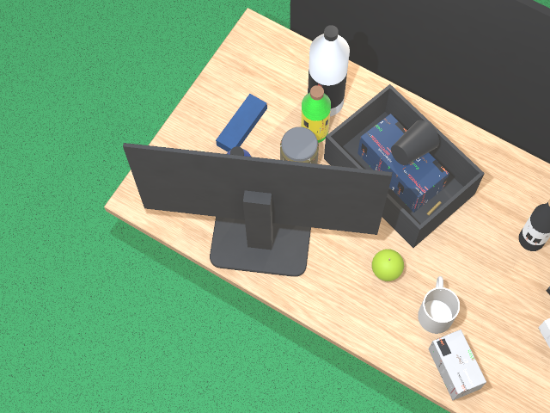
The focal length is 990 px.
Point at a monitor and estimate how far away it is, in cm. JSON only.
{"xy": [259, 202], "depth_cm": 199.6}
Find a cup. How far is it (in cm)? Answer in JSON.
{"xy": [415, 143], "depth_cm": 219.4}
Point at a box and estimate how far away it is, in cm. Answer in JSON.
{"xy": [456, 365], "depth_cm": 207.7}
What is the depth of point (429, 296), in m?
2.156
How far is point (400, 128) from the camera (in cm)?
226.2
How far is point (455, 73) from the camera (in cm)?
267.1
